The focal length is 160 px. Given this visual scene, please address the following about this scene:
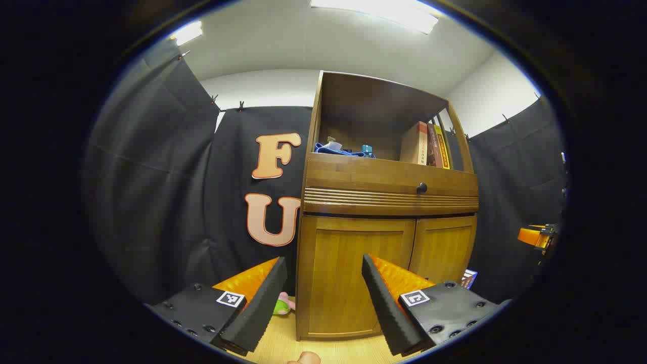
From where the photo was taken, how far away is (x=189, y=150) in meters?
0.66

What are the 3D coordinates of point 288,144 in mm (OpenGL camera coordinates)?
(-202, 264, -905)

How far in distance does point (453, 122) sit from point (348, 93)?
1.692 ft

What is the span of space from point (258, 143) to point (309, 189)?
72.6cm

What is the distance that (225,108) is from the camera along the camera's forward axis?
1027 millimetres

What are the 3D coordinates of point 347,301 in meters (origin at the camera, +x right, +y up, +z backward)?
(0.061, -0.335, -0.302)

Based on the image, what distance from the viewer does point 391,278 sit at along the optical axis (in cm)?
8.8

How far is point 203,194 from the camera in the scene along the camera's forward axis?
0.75 metres

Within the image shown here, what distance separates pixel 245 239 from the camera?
808mm

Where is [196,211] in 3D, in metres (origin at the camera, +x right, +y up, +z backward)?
(-0.698, -0.170, -0.684)

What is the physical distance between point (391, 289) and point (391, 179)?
12.96 inches

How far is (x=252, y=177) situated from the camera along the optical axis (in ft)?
2.78

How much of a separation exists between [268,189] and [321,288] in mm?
648

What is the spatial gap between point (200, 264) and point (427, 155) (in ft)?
4.25

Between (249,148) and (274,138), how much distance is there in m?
0.17

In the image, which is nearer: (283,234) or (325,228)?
(325,228)

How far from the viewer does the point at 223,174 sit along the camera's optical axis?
0.84m

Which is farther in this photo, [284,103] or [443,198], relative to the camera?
[284,103]

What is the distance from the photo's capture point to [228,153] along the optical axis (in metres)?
0.89

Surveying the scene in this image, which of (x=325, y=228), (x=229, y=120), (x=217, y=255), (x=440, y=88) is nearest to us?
(x=325, y=228)

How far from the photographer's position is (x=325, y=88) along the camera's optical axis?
2.031 feet

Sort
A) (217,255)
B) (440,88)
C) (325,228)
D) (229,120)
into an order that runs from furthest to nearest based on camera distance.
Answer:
(440,88) → (229,120) → (217,255) → (325,228)

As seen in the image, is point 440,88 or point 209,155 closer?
point 209,155
